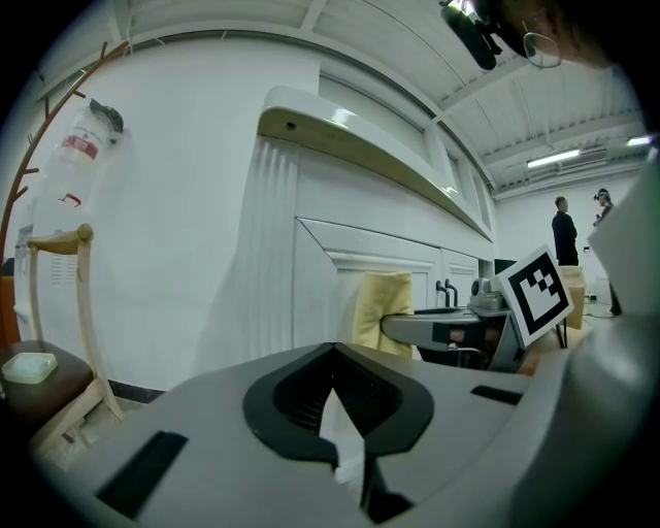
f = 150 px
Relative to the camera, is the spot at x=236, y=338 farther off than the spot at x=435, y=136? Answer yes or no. no
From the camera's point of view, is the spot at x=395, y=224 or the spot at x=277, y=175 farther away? The spot at x=395, y=224, it's more distant.
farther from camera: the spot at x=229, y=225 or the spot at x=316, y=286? The spot at x=316, y=286 is deeper.
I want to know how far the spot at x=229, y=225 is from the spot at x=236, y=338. Close to 10.1 centimetres.
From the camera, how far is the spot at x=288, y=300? About 14.2 centimetres from the camera.
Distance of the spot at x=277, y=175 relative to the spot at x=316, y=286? Close to 12.0 centimetres.
